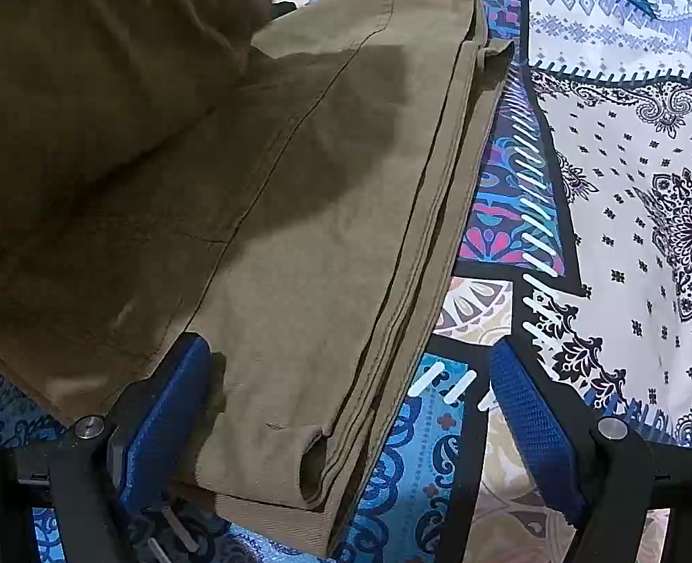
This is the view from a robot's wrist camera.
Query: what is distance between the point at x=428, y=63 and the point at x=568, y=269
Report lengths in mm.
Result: 115 millimeters.
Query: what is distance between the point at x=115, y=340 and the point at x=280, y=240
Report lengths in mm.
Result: 65 millimeters.
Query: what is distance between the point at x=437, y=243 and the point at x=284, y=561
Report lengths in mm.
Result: 108 millimeters.
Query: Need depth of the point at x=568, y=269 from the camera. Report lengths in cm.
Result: 14.2 centimeters.
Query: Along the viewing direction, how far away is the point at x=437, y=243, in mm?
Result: 142 millimeters.
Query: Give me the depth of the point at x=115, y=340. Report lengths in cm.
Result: 12.3 centimeters.
